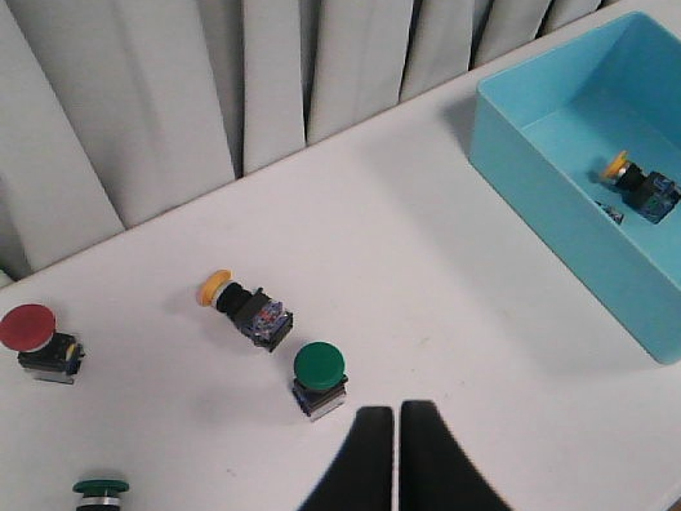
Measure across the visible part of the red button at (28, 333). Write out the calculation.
Physical size ≈ 3.7 cm
Edges: (28, 303), (28, 351)
Apparent size = 351 − 303 = 48 px
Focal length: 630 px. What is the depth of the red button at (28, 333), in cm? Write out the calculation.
Distance = focal length × physical size / apparent size = 630 × 3.7 / 48 = 48.6 cm
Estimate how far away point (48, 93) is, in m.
0.435
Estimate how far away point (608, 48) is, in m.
0.708
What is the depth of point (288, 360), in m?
0.557
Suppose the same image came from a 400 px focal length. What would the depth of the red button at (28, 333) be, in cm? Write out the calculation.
Distance = focal length × physical size / apparent size = 400 × 3.7 / 48 = 30.8 cm
